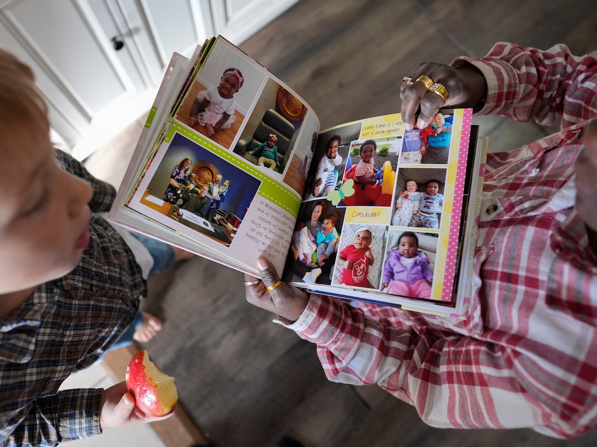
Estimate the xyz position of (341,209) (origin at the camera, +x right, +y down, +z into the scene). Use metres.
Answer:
(0.07, -0.02, 0.58)

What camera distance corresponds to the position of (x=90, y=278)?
2.03ft

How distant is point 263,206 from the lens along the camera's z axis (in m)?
0.58

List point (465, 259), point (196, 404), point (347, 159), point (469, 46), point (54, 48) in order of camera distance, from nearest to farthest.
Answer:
point (465, 259), point (347, 159), point (54, 48), point (196, 404), point (469, 46)

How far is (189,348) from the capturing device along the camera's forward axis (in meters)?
0.99

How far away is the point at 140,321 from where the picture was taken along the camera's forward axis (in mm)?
890

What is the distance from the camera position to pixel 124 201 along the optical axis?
0.49 m

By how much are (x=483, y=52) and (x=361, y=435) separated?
1141 millimetres

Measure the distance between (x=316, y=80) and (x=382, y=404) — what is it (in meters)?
0.96

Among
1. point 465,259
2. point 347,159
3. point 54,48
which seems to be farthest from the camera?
point 54,48

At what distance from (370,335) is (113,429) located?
0.74 meters

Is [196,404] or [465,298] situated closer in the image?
[465,298]

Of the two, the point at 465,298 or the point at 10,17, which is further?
the point at 10,17

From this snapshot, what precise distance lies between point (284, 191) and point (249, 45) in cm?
79

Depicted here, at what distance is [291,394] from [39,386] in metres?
0.60

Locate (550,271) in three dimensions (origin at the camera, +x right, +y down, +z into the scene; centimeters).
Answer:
(31, 6, 45)

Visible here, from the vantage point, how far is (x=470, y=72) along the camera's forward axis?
0.62m

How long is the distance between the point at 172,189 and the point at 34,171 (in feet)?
0.55

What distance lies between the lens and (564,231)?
46 cm

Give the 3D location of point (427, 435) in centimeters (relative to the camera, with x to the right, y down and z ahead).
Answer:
(32, 54, 93)

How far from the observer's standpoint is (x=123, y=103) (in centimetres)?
107

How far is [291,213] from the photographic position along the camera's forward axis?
2.01 ft
